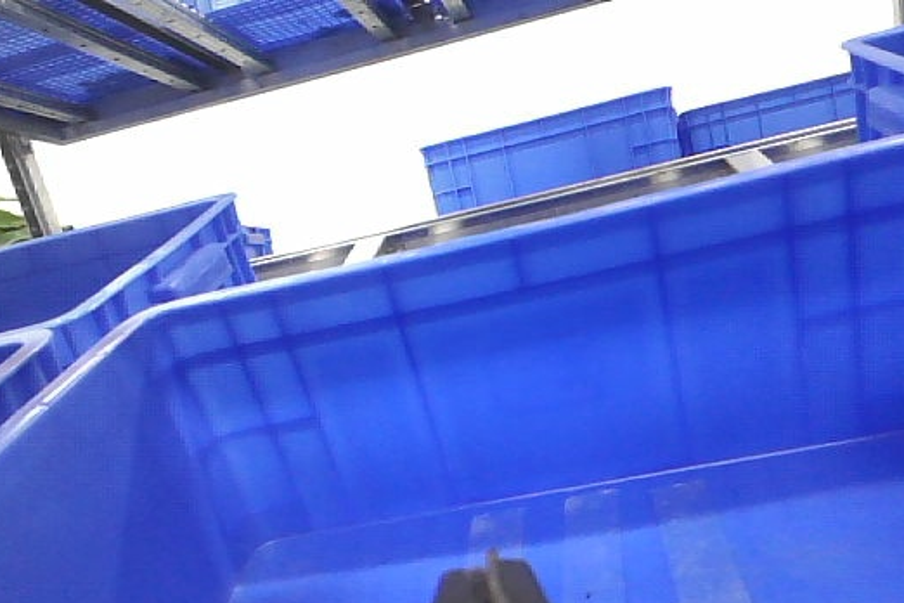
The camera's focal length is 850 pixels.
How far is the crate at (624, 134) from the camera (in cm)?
127.2
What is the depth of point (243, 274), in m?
0.714
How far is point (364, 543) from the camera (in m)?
0.487
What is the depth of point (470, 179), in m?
1.304
